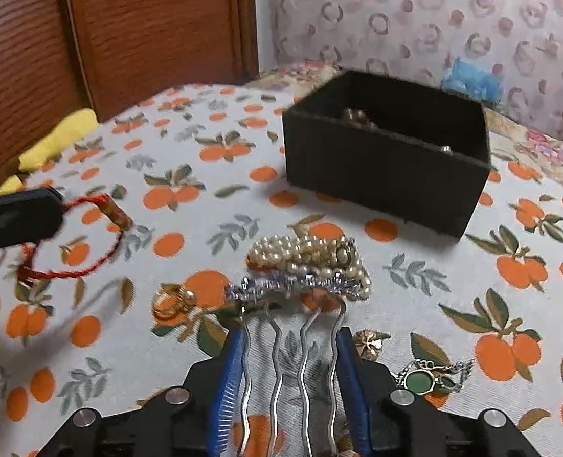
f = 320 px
- the surface at (335, 8) distance from lens: 168.3 cm
- the surface at (376, 228) distance from viewpoint: 18.9 cm
- depth to the surface at (87, 385): 12.0 cm
